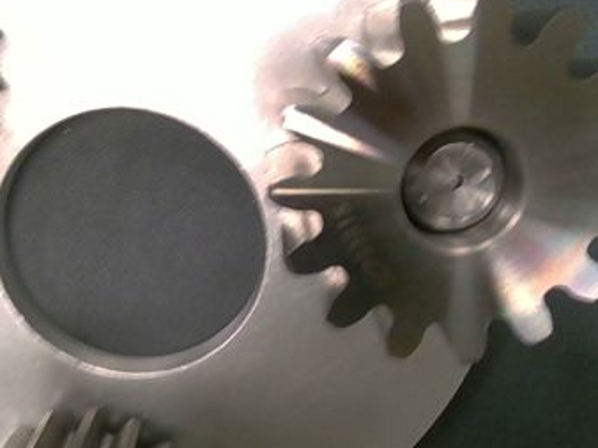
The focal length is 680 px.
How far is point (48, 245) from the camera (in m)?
0.132
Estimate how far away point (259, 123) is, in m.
0.120
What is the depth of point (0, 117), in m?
0.119
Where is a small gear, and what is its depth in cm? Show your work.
Location: (459, 186)
Opposite edges: (366, 43), (551, 287)
Span in pixels = √((551 − 366)² + (287 − 43)²) = 306 px
Physical span ≈ 4.2 cm
Depth = focal length × physical span ÷ span in pixels = 680 × 4.2 ÷ 306 = 9.3 cm
